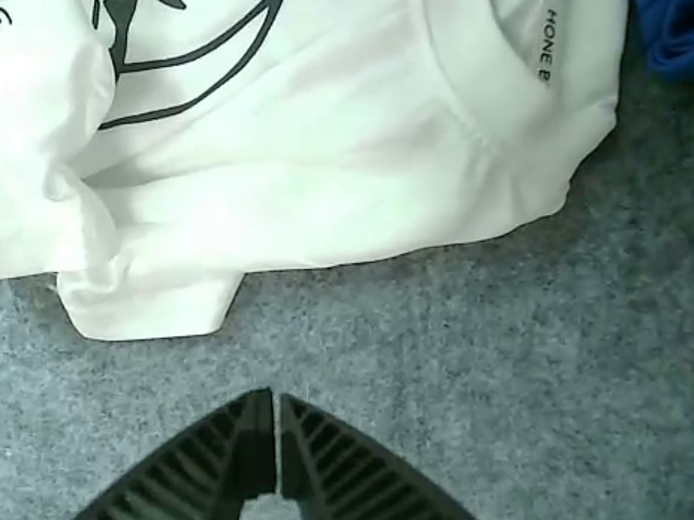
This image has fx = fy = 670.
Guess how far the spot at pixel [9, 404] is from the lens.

24.5 cm or so.

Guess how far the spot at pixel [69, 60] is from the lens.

18.4 cm or so.

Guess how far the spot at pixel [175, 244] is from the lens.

20.9 cm or so.

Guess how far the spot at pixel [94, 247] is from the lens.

20.1 cm or so.

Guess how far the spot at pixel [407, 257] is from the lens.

21.3 cm or so.

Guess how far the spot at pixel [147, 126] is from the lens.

21.1 cm or so.

